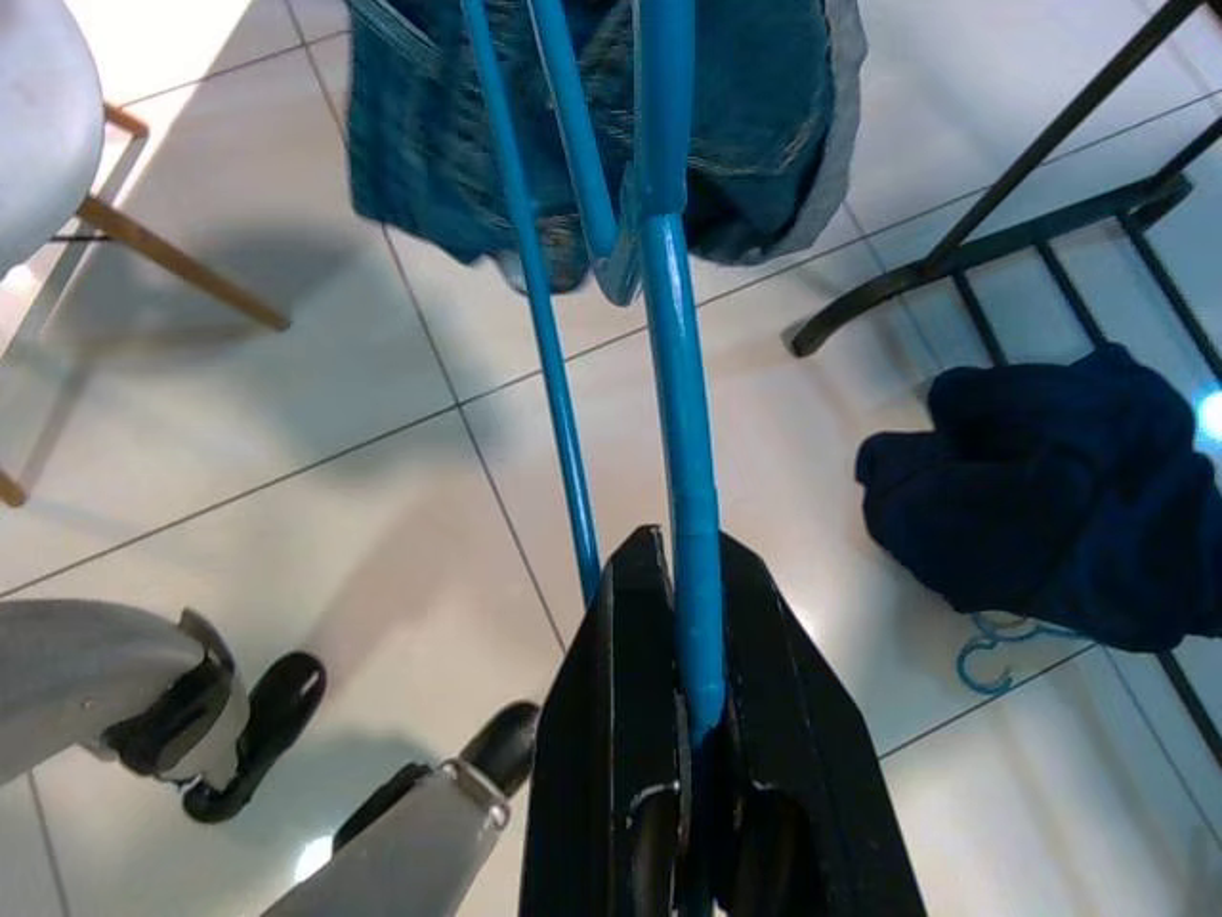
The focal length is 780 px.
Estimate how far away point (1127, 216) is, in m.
0.902
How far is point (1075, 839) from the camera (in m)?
0.800
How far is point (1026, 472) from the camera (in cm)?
72.4
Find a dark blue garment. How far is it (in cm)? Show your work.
Position in the image: (1058, 501)
Opposite edges: (1020, 365), (1060, 624)
Size in the image = √((1060 − 1020)² + (624 − 365)²) = 262 px
Real size ≈ 25.2 cm
Depth = focal length × real size / size in the image = 780 × 25.2 / 262 = 75.0 cm
